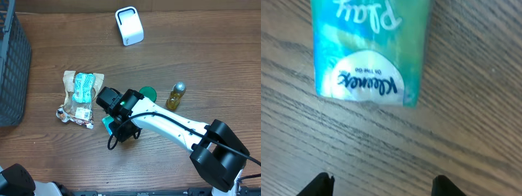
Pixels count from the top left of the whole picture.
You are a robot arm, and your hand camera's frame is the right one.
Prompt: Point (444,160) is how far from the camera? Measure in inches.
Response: 6.1 inches

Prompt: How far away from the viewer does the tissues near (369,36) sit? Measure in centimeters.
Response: 9.9 centimeters

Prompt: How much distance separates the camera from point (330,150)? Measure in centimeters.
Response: 16.3 centimeters

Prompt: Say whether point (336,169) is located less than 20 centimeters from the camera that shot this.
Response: yes

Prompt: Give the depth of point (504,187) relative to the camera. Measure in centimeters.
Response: 15.7 centimeters

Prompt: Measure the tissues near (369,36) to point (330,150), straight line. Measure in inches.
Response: 3.8 inches

